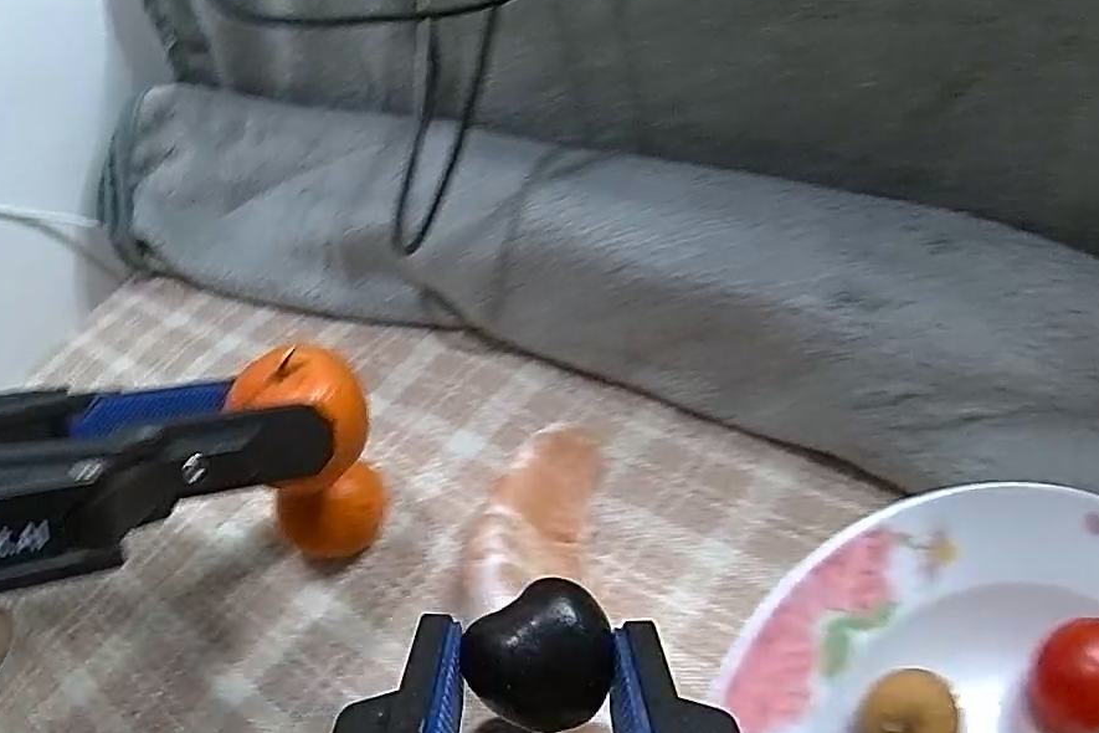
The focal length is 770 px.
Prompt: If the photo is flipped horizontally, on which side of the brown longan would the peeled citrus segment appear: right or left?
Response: right

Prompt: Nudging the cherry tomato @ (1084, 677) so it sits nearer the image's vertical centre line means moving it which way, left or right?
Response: left

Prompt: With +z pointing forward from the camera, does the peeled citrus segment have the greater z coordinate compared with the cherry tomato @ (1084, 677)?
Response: yes

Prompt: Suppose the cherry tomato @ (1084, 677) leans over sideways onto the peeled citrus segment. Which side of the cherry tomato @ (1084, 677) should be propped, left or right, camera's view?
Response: left

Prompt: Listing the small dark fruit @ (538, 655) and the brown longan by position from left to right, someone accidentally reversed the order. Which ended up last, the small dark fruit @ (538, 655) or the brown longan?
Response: the small dark fruit

